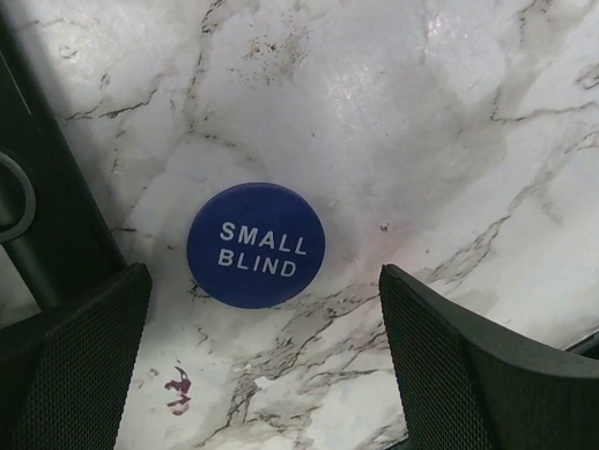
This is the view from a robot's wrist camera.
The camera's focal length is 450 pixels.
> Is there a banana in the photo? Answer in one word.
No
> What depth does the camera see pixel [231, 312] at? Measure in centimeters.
17.1 cm
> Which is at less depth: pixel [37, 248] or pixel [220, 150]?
pixel [37, 248]
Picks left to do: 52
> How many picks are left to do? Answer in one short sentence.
There are 52 picks left to do.
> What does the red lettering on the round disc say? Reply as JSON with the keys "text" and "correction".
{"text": "SMALL BLIND", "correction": "The lettering is white, not red."}
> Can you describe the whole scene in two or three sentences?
A round, dark blue disc with white lettering reading "SMALL BLIND" lies on a white surface with grey and brown marble-like veining. Two dark, textured gripper fingers reach in from the bottom of the view. A dark green object runs along the left edge, and there are a few small stains on the surface.
